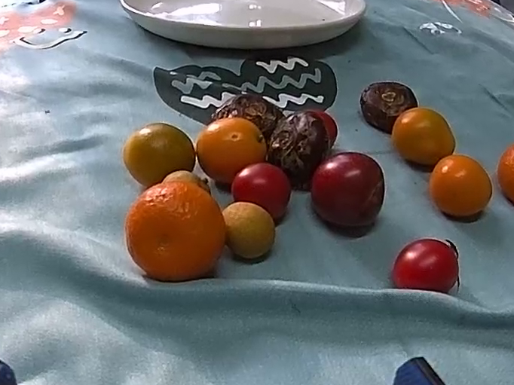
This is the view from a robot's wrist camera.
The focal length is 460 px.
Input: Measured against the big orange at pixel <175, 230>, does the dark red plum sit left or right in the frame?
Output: right
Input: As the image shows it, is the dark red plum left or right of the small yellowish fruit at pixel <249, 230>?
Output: right
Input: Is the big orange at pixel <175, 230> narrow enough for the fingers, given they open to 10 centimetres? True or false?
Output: true
